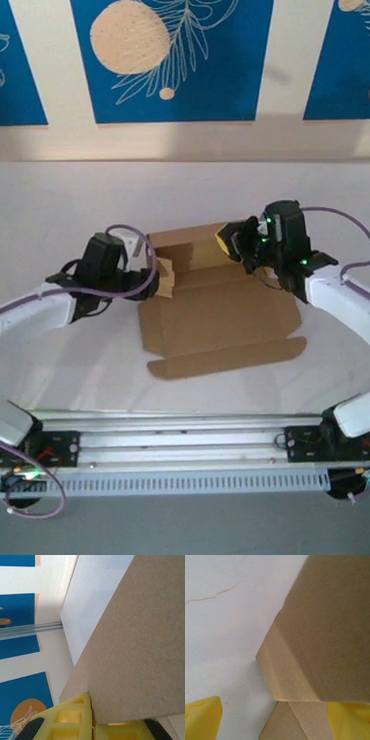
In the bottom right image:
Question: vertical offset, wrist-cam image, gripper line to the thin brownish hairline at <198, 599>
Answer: 1.7 inches up

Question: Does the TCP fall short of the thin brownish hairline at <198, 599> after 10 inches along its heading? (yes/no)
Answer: no

